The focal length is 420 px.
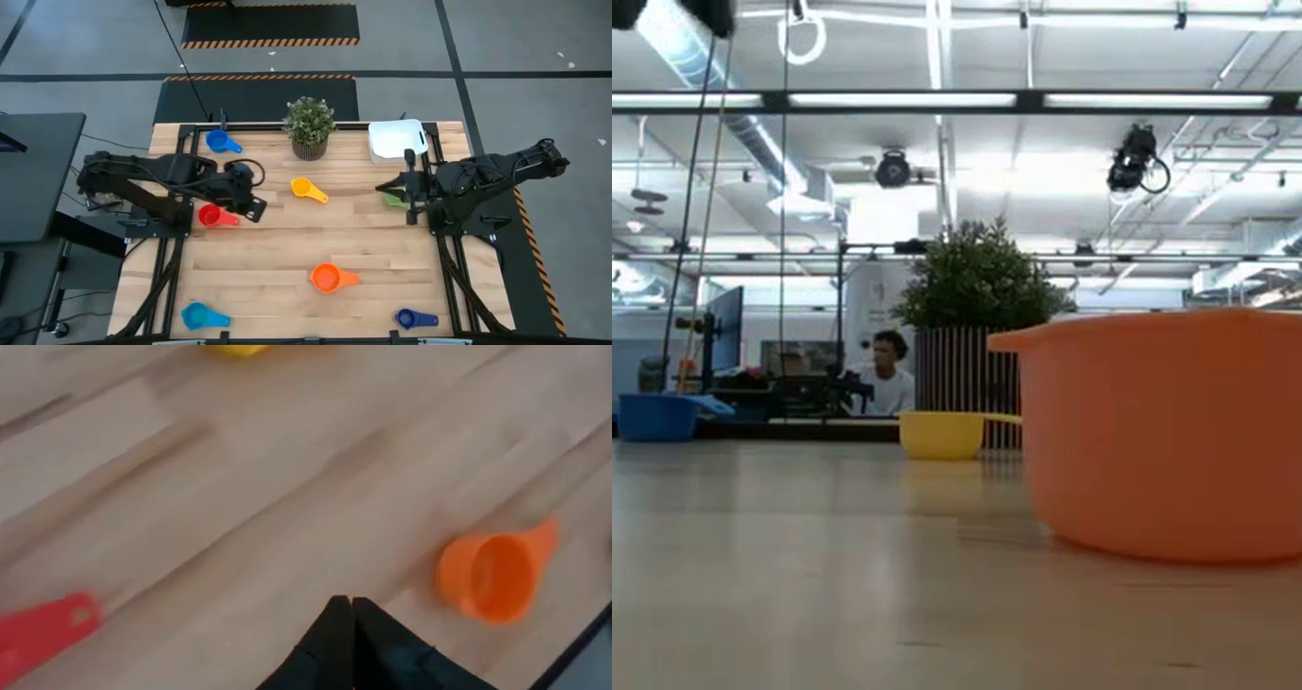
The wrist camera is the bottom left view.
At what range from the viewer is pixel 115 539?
31.5cm

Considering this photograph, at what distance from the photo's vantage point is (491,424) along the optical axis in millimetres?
441

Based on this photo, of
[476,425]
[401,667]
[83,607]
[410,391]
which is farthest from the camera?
[476,425]

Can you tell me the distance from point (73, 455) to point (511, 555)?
1.250 ft

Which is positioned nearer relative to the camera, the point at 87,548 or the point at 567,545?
the point at 87,548

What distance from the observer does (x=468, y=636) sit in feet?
1.40

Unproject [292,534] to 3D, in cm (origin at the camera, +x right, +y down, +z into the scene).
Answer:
(-1.2, 1.5, 36.2)

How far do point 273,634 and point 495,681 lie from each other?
10.18 inches

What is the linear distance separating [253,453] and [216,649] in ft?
0.54

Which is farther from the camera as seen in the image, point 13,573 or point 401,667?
point 13,573

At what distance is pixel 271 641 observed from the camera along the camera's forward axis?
355 mm

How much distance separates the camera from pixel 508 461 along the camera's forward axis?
1.470ft

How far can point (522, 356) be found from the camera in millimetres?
457

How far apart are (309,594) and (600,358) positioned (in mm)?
453

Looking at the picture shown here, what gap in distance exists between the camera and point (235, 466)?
1.138ft

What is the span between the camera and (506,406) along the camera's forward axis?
447mm

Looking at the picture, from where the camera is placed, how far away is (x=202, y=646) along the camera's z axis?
0.34m

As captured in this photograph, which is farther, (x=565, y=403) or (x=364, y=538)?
(x=565, y=403)

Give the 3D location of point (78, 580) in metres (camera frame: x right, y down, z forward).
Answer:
(-0.166, 0.046, 0.306)

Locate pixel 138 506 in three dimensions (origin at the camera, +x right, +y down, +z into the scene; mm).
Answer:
(-127, -8, 321)

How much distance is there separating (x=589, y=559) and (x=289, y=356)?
42.1 cm

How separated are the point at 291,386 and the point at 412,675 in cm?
33.1

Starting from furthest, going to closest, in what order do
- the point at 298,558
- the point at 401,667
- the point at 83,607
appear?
the point at 298,558 > the point at 83,607 > the point at 401,667
